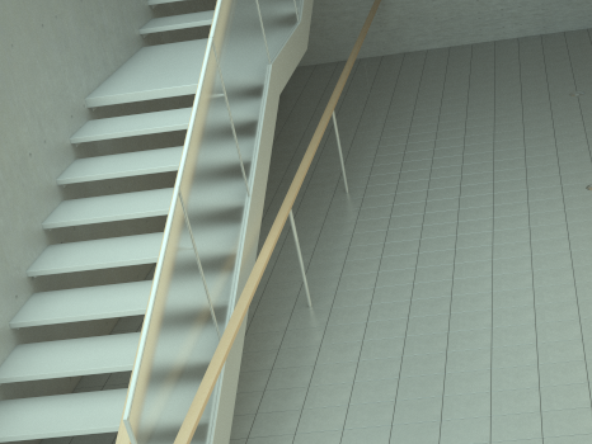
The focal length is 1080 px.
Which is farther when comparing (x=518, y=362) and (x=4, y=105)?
(x=4, y=105)

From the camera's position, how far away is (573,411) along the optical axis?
262 inches

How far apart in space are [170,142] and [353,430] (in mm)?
5325

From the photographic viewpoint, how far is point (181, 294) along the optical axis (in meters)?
6.26

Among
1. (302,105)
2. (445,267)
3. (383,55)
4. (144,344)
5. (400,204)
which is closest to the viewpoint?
(144,344)

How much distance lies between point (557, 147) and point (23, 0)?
17.7 ft

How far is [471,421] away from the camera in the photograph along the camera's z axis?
22.3ft

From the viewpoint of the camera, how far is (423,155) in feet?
40.0

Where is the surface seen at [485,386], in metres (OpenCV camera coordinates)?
(1.25, 1.05, 7.20)

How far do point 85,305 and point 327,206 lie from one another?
402 cm

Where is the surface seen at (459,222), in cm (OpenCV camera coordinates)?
(147, -1, 1014)

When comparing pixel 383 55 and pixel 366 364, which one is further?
pixel 383 55

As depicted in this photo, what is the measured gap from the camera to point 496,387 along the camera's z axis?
7.15 m

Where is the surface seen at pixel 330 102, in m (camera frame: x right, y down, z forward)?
(0.36, -1.10, 11.29)

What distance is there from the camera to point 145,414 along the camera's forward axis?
542 cm

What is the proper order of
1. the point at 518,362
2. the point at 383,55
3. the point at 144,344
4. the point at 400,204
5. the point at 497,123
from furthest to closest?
the point at 383,55 → the point at 497,123 → the point at 400,204 → the point at 518,362 → the point at 144,344

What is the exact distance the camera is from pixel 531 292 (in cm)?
846

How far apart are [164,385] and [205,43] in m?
5.69

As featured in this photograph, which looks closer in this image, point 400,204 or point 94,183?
point 94,183

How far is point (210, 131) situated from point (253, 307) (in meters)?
2.20

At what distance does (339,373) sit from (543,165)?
171 inches

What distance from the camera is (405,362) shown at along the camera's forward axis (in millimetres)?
7748

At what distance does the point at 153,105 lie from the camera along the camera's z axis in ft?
37.1
